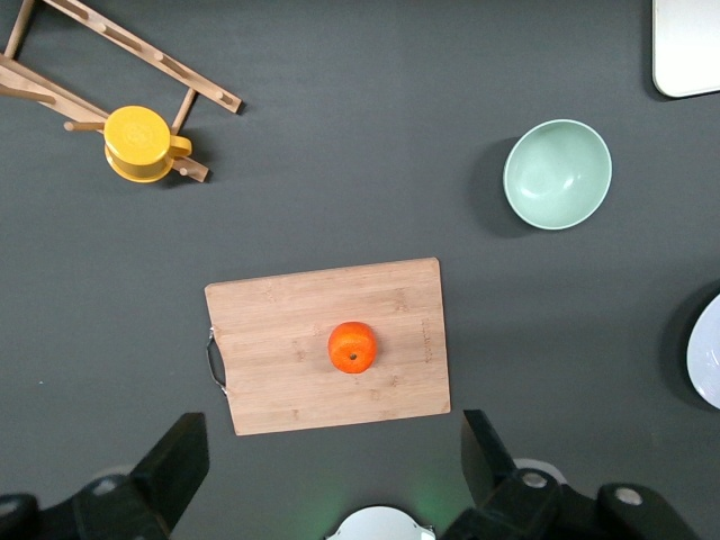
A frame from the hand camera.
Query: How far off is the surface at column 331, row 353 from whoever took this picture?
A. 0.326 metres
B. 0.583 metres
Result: B
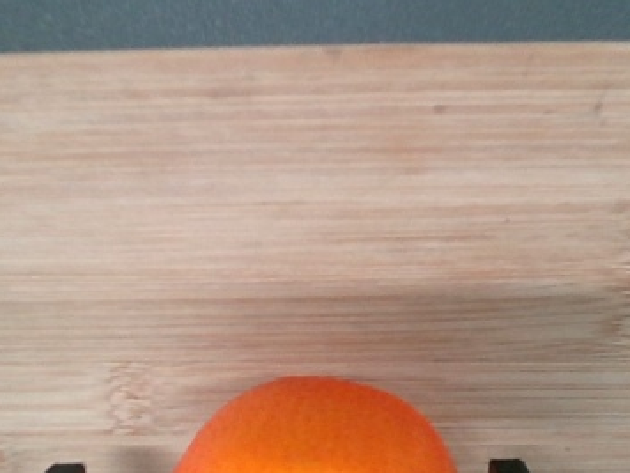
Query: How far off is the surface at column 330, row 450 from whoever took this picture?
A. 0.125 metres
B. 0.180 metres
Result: A
